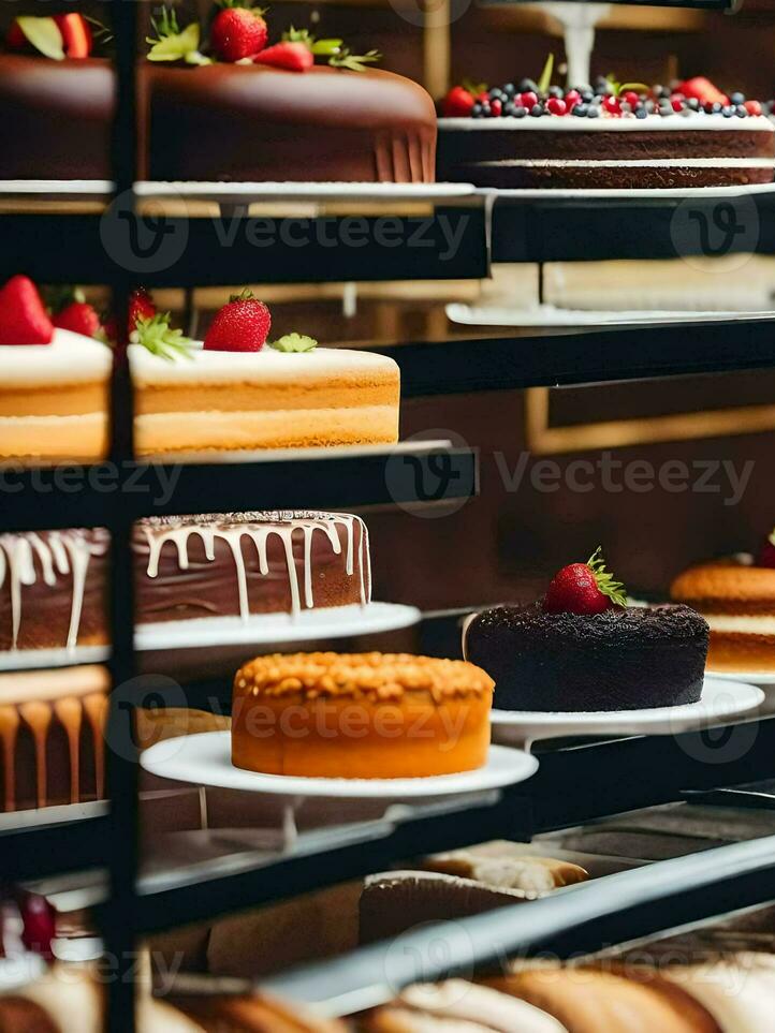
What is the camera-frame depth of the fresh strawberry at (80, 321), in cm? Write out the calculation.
Edge pixels: (56, 315), (100, 328)
True size parallel to the image plane: about 5.3 cm
Apparent size = sqrt((100 - 56)^2 + (328 - 315)^2) = 46 px
Focal length: about 3980 px
Distance = focal length * true size / apparent size = 3980 * 5.3 / 46 = 458.6 cm
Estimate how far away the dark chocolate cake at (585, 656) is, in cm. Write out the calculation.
Edge pixels: (463, 656), (707, 656)
True size parallel to the image plane: about 32.0 cm
Apparent size = 707 - 463 = 244 px
Distance = focal length * true size / apparent size = 3980 * 32.0 / 244 = 522.0 cm
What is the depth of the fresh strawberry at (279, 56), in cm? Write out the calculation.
Edge pixels: (251, 57), (314, 64)
True size parallel to the image plane: about 7.3 cm
Apparent size = sqrt((314 - 251)^2 + (64 - 57)^2) = 63 px
Distance = focal length * true size / apparent size = 3980 * 7.3 / 63 = 461.2 cm
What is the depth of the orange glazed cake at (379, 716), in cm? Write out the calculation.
Edge pixels: (232, 716), (490, 716)
True size parallel to the image plane: about 29.9 cm
Apparent size = 490 - 232 = 258 px
Distance = focal length * true size / apparent size = 3980 * 29.9 / 258 = 461.2 cm
